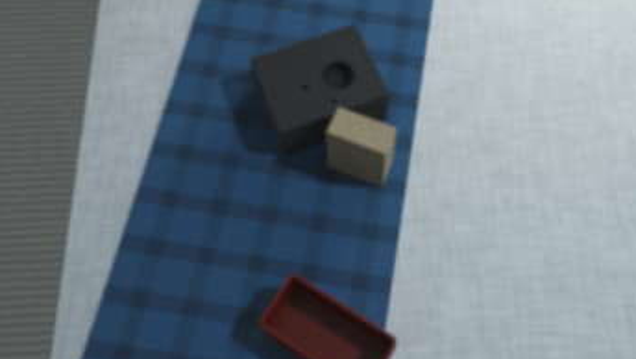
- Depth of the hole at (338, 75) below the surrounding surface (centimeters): 1.3
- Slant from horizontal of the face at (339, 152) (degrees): 90
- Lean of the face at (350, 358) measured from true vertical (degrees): 90
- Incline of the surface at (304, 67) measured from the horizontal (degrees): 0
